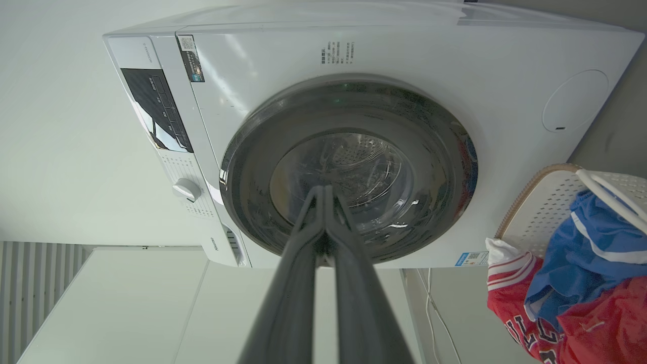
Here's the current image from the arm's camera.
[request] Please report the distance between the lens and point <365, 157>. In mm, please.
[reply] 531mm
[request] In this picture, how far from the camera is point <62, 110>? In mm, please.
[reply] 1046mm
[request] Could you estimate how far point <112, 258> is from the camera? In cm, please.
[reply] 164.9cm
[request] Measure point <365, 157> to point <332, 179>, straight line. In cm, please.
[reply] 8.9cm
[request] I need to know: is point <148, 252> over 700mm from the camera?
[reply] Yes
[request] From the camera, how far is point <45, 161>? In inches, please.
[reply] 48.1in
